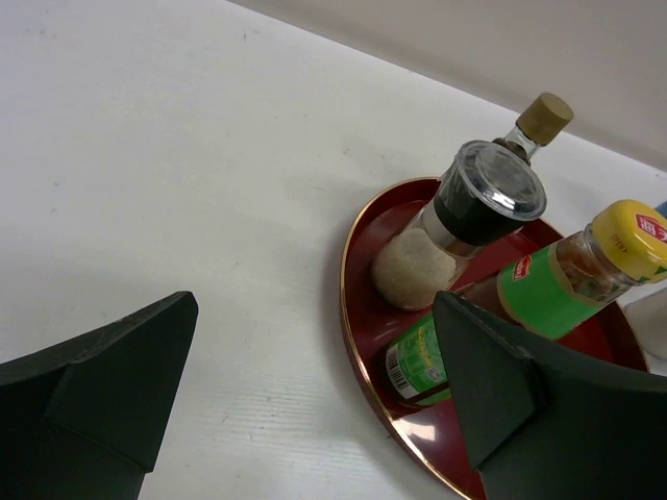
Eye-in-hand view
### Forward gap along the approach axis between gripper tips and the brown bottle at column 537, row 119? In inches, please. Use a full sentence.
Depth-wise, along the approach, the brown bottle at column 537, row 119 lies in front of the fingers by 6.7 in.

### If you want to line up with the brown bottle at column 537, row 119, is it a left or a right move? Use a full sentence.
Relative to my fingers, the brown bottle at column 537, row 119 is on my right.

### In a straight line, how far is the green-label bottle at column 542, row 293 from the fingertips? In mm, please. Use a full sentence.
The Euclidean distance from the gripper fingertips to the green-label bottle at column 542, row 293 is 103 mm.

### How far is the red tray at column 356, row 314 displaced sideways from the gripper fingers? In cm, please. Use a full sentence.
For the fingers to line up with the red tray at column 356, row 314, the hand should shift 2.9 cm to the right.

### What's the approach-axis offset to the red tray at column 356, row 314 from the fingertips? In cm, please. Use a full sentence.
The approach depth from the fingertips to the red tray at column 356, row 314 is about 8.3 cm.

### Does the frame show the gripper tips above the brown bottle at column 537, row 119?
No.

